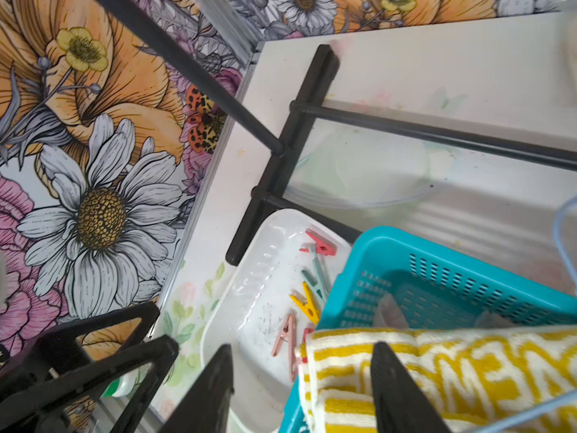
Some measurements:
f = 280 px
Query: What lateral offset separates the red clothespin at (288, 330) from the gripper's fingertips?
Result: 0.9 inches left
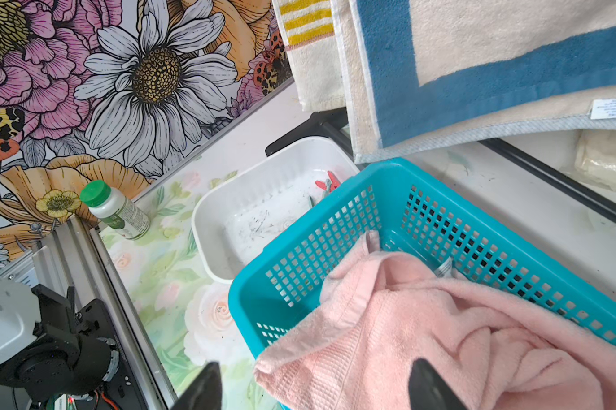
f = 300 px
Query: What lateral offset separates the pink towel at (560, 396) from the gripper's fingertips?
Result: 7.8 inches right
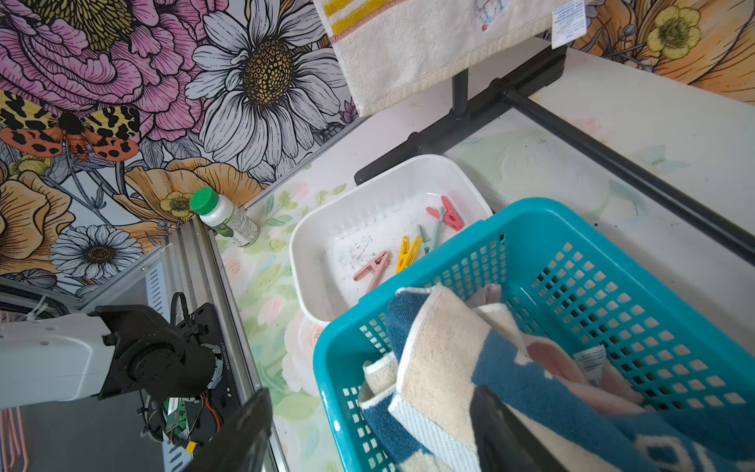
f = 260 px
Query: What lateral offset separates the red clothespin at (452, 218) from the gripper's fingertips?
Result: 4.4 inches right
